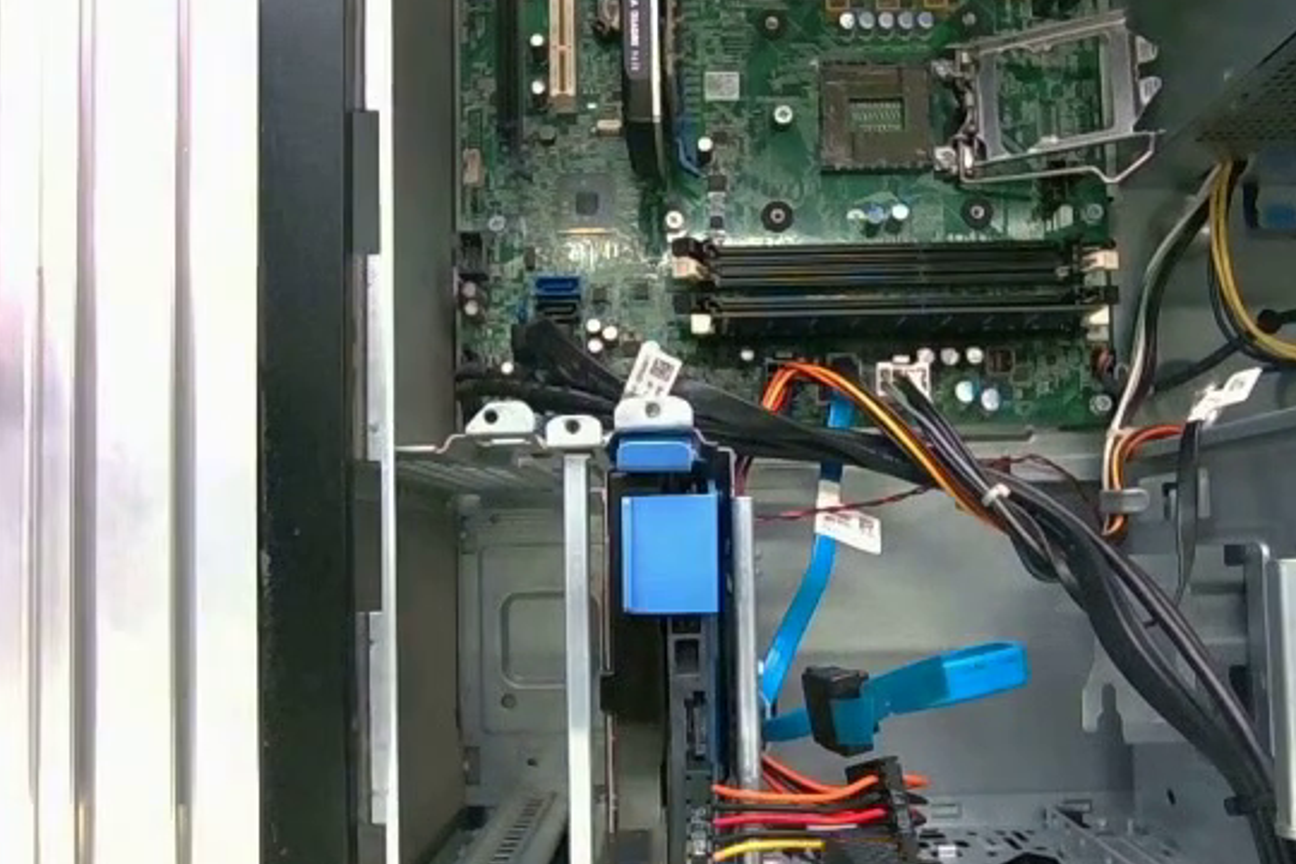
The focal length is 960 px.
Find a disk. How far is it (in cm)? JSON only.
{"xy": [690, 718], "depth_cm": 21.5}
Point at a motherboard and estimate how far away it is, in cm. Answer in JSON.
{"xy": [855, 135], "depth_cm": 35.7}
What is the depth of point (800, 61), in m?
0.360
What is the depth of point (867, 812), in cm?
21.7
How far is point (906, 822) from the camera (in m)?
0.217
